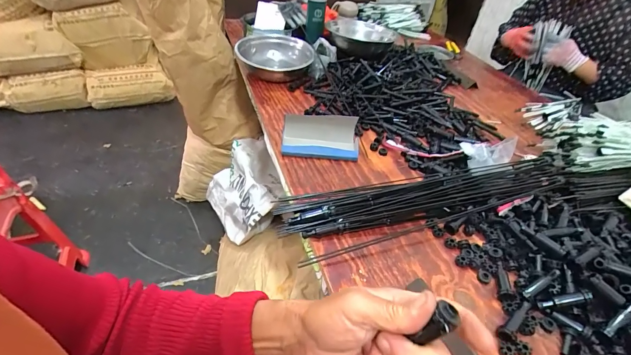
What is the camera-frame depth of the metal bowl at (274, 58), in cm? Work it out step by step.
Opposite edges: (234, 54), (314, 54)
True span parallel to the image plane: about 23.6 cm
Span in pixels = 314 - 234 = 80 px
Focal length: about 320 px
Distance = focal length * true span / span in pixels = 320 * 23.6 / 80 = 94.4 cm
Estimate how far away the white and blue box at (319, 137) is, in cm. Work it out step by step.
Opposite edges: (282, 132), (357, 139)
True span parallel to the image plane: about 16.0 cm
Span in pixels = sqrt((357 - 282)^2 + (139 - 132)^2) = 75 px
Distance = focal length * true span / span in pixels = 320 * 16.0 / 75 = 68.3 cm
